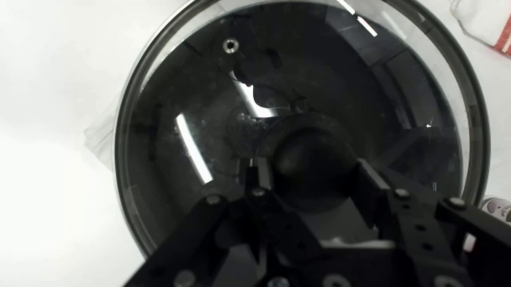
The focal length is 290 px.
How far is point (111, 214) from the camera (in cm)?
31.9
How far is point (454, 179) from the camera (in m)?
0.208
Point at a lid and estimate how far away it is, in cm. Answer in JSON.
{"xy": [256, 70], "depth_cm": 20.1}
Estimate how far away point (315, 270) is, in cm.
7.7
